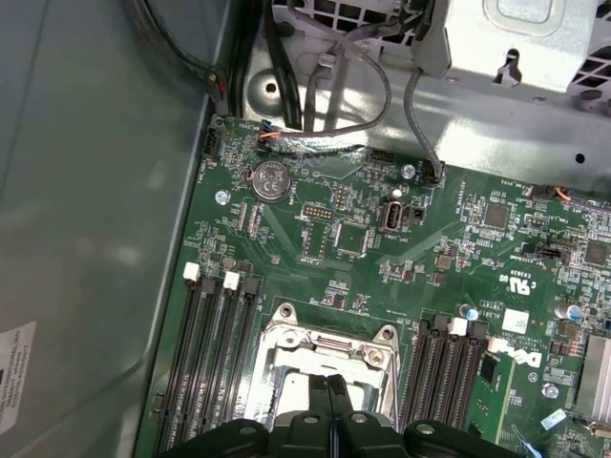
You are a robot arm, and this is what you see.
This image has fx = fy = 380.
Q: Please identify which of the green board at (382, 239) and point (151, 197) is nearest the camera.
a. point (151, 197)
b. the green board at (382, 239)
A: a
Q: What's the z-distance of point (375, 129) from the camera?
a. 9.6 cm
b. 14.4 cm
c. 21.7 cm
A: c
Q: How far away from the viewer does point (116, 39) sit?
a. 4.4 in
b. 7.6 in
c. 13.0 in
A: a
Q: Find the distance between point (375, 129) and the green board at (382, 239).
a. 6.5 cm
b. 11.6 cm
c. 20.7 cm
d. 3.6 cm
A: a
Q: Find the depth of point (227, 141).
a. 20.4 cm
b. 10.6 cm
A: a
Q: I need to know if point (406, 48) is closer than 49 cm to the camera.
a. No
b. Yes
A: b
